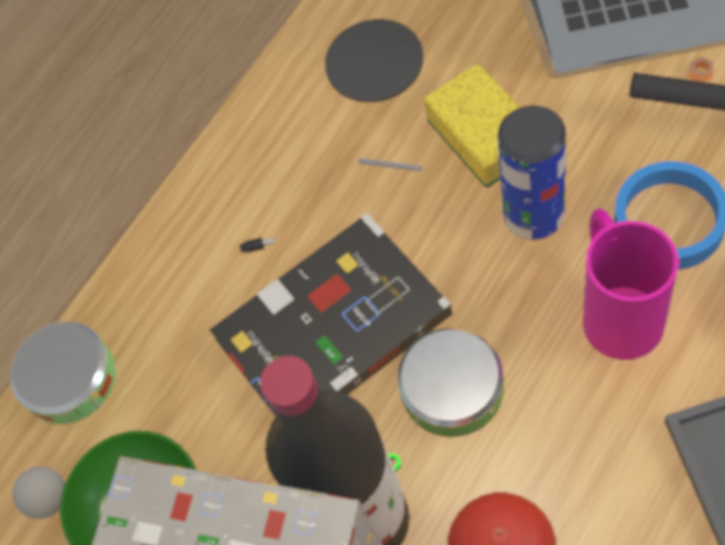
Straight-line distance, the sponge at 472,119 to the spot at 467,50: 0.11 metres.
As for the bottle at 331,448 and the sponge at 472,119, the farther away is the sponge.
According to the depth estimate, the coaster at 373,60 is 1.13 metres from the camera.
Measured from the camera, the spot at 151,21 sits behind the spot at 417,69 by 1.25 metres.
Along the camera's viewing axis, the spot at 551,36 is 1.10 metres out.
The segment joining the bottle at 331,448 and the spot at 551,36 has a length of 0.54 metres.
